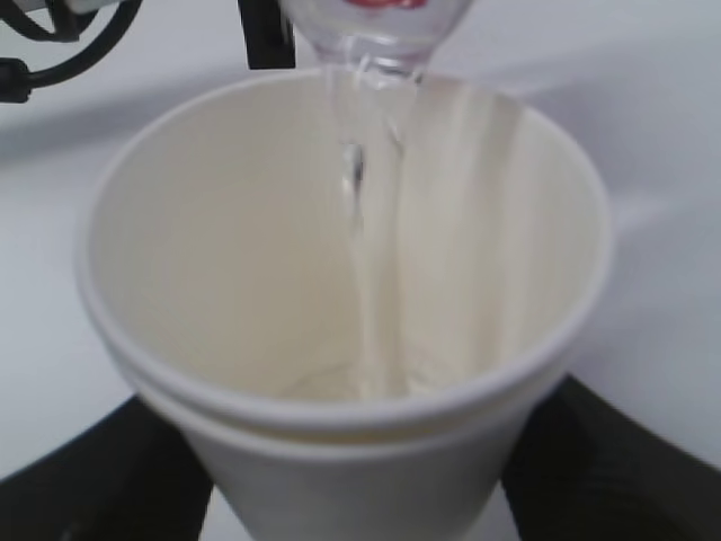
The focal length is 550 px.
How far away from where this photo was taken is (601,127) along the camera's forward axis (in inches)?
12.25

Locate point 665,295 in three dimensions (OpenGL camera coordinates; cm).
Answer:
(12.1, -1.8, -22.3)

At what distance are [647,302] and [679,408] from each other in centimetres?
4.7

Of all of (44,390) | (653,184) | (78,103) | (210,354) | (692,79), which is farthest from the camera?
(78,103)

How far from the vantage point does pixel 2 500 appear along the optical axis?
64mm

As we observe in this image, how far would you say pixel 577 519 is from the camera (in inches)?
3.05

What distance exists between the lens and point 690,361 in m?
0.201

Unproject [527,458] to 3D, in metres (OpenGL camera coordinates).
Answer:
(0.029, -0.036, -0.097)

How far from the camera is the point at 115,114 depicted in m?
0.383

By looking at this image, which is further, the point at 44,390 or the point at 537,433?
the point at 44,390

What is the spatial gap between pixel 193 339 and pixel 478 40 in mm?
366

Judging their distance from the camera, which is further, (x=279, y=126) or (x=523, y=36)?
(x=523, y=36)

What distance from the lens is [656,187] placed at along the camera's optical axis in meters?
0.270

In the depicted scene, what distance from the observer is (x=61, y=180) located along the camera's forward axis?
1.094ft

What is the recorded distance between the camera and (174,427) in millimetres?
86

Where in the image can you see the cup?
(337, 328)

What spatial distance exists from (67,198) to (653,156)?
1.056ft

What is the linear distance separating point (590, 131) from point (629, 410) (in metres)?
0.174
